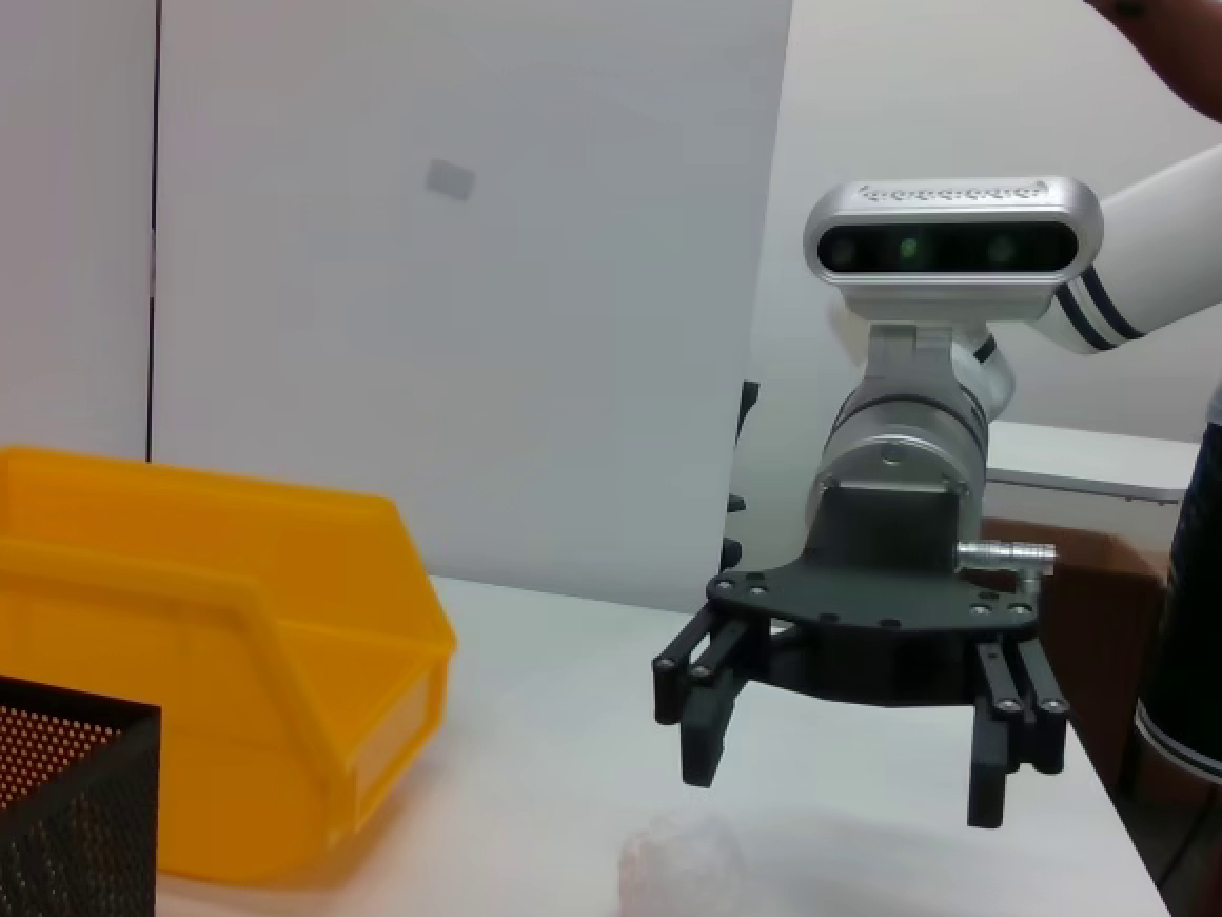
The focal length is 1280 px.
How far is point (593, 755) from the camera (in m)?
0.610
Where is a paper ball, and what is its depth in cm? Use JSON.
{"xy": [681, 878], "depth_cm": 46.9}
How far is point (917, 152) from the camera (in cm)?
231.8
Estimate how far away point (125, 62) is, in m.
0.799
